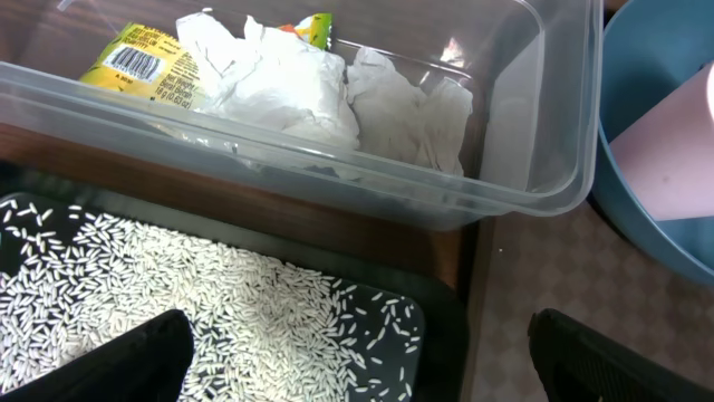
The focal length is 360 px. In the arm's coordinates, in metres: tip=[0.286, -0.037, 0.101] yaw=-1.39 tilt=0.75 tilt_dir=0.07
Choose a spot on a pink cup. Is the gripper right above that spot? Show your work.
Pink cup: pixel (663, 149)
Where the gripper would land: (336, 319)
Offset right in the picture ≈ 0.155 m
Offset up in the picture ≈ 0.081 m
Picture right, in the arm's axes = (cos(yaw), sin(yaw)) = (cos(-1.39), sin(-1.39)) = (0.180, -0.984)
Picture up, in the arm's axes = (-sin(yaw), cos(yaw)) = (0.984, 0.180)
Move = offset right · picture right + offset up · picture up = 0.155 · (0.180, -0.984) + 0.081 · (0.984, 0.180) = (0.108, -0.138) m
Target = tip + move = (0.286, -0.037) + (0.108, -0.138) = (0.394, -0.175) m
Length of the move = √(0.108² + (-0.138)²) = 0.175 m
Lined up (within 0.02 m)? 0.175 ≥ 0.02, so no
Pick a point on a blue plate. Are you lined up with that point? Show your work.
Blue plate: pixel (658, 48)
Where the gripper would land: (336, 319)
Offset right in the picture ≈ 0.223 m
Offset up in the picture ≈ 0.185 m
Picture right, in the arm's axes = (cos(yaw), sin(yaw)) = (cos(-1.39), sin(-1.39)) = (0.180, -0.984)
Picture up, in the arm's axes = (-sin(yaw), cos(yaw)) = (0.984, 0.180)
Move = offset right · picture right + offset up · picture up = 0.223 · (0.180, -0.984) + 0.185 · (0.984, 0.180) = (0.222, -0.186) m
Target = tip + move = (0.286, -0.037) + (0.222, -0.186) = (0.508, -0.223) m
Length of the move = √(0.222² + (-0.186)²) = 0.290 m
Lined up (within 0.02 m)? 0.290 ≥ 0.02, so no
